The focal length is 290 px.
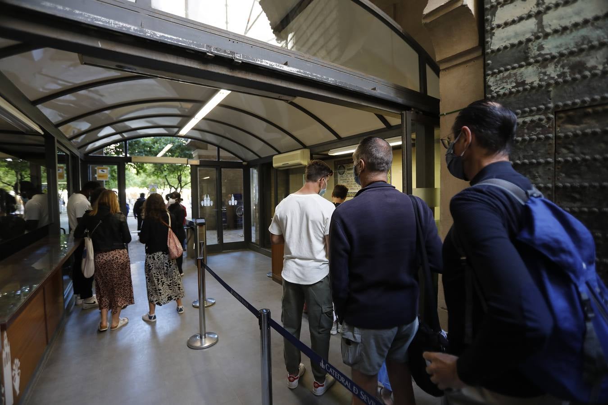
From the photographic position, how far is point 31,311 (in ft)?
9.25

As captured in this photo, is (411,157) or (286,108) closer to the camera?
(411,157)

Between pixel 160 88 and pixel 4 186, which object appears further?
pixel 160 88

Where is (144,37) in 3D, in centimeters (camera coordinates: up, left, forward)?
(92, 88, 163)

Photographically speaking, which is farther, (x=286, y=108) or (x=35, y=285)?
(x=286, y=108)

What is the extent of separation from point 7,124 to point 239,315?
11.7 feet

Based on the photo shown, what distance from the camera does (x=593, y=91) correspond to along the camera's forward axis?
2.01m

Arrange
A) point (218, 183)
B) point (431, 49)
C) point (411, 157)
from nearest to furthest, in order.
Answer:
point (411, 157)
point (431, 49)
point (218, 183)

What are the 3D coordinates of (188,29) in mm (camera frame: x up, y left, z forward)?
(1048, 701, 1779)

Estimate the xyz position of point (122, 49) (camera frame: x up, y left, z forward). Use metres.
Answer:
(0.85, 1.01, 1.63)

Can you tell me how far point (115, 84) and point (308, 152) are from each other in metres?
3.69

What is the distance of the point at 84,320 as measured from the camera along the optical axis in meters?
4.23

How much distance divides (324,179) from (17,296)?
2.64 meters

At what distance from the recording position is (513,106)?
2.38 metres

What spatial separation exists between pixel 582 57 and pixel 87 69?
490cm

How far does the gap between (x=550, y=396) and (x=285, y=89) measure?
2209mm

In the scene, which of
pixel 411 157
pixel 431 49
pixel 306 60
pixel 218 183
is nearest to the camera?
pixel 306 60

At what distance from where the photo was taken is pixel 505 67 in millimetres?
2430

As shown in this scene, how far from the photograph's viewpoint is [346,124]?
5.22 metres

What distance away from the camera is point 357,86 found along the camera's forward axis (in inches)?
99.3

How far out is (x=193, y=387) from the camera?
8.96 feet

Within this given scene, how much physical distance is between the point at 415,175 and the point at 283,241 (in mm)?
1575

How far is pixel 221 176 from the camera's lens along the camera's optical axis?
9.24 m
